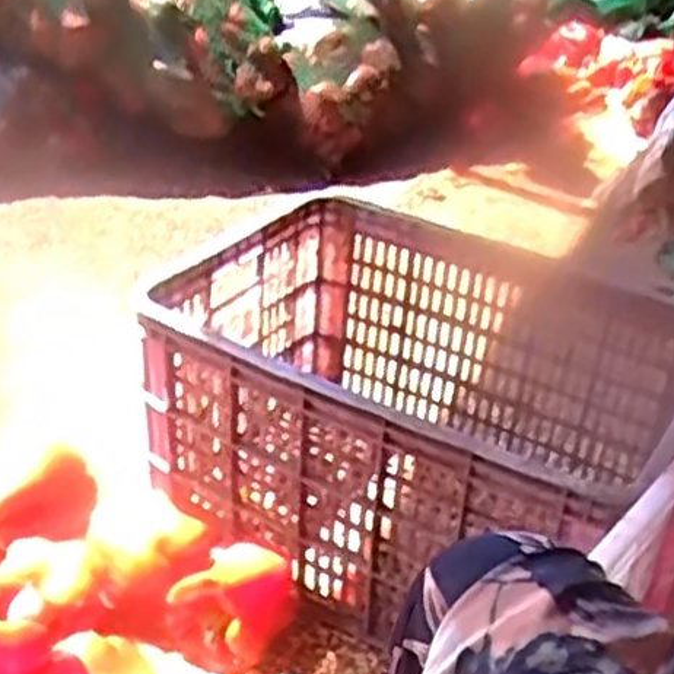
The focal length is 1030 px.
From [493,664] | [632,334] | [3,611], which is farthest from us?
[632,334]

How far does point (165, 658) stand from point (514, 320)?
0.544 meters

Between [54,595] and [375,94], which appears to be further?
[375,94]

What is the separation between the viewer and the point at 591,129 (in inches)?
91.54

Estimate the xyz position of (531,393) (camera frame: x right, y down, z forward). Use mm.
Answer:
(238, 68, 1247)

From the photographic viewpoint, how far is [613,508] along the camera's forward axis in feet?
2.608

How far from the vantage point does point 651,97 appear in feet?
8.142

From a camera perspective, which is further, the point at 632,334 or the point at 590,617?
the point at 632,334

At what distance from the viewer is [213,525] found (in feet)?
3.565

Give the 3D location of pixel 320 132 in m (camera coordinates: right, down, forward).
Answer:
(-0.032, -0.399, 2.026)

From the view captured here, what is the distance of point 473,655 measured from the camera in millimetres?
444

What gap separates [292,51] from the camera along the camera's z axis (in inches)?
78.75

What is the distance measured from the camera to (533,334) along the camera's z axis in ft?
3.945

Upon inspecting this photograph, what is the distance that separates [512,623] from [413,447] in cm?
42.9

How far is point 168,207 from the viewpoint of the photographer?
1.886 metres

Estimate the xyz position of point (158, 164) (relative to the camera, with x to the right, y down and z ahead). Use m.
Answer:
(-0.335, -0.324, 1.968)

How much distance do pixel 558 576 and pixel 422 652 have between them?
0.073 metres

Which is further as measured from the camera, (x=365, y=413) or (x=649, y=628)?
(x=365, y=413)

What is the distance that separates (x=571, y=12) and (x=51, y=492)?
5.632 ft

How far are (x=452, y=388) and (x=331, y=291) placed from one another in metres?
0.197

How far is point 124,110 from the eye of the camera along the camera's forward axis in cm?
190.0

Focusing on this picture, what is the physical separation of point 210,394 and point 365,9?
4.647 ft

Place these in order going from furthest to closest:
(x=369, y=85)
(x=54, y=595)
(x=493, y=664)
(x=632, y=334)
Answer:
(x=369, y=85)
(x=632, y=334)
(x=54, y=595)
(x=493, y=664)
